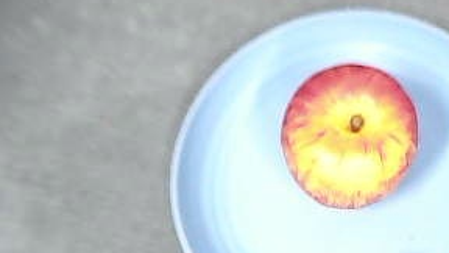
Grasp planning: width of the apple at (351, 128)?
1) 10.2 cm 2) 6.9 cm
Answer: 2
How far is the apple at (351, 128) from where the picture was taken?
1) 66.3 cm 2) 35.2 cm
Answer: 2
